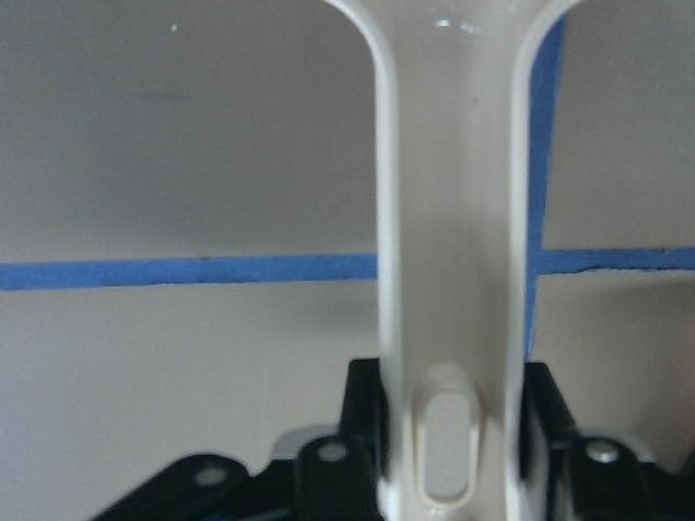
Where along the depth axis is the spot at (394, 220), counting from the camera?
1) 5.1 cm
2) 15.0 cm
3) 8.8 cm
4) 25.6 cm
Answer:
2) 15.0 cm
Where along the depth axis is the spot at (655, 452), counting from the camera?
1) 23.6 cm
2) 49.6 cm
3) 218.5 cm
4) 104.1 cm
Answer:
1) 23.6 cm
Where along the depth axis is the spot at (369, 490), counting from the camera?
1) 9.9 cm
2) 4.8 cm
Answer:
1) 9.9 cm
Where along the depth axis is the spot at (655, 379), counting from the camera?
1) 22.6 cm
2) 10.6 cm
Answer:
1) 22.6 cm
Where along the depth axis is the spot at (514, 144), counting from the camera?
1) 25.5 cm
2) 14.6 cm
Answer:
2) 14.6 cm
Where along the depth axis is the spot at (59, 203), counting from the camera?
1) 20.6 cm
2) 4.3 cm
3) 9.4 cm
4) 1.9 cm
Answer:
1) 20.6 cm
